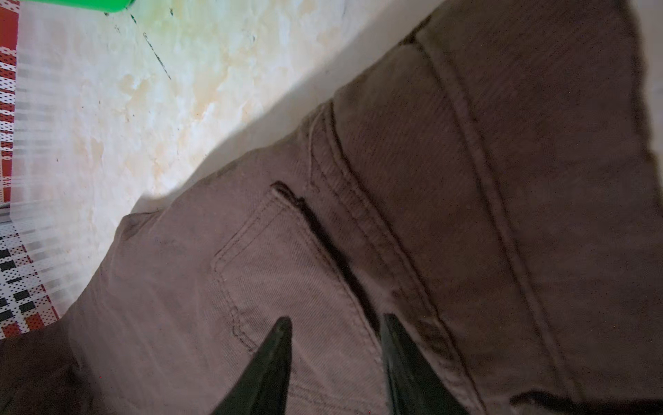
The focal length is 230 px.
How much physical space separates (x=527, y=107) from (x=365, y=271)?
3.21 inches

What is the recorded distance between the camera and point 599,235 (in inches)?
2.90

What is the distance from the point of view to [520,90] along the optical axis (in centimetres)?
7.1

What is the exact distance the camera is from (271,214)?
0.124m

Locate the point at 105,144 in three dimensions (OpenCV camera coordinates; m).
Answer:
(-0.248, -0.065, 0.257)

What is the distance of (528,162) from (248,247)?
136mm

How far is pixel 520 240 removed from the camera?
0.082m

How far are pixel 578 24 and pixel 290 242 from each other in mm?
127

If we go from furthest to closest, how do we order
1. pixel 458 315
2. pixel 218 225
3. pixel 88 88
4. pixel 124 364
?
pixel 124 364 > pixel 88 88 > pixel 218 225 > pixel 458 315

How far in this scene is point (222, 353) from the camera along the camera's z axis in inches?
7.41

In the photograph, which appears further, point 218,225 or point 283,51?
point 218,225

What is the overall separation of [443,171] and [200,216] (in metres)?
0.147

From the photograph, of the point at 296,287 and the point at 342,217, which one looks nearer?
the point at 342,217

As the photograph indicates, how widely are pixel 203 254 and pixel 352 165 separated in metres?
0.132

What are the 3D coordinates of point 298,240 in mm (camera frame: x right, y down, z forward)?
(-17, 16, 121)

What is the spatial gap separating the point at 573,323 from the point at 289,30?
0.172m

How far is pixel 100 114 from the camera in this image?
250mm

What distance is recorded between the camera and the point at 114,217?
287 millimetres

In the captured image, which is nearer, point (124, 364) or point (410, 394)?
point (410, 394)

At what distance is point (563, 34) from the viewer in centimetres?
6.6

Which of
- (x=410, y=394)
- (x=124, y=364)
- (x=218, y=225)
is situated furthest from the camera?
(x=124, y=364)

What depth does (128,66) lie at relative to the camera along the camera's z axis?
20.5 centimetres

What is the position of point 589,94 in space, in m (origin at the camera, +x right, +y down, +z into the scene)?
(0.075, -0.031, 0.066)
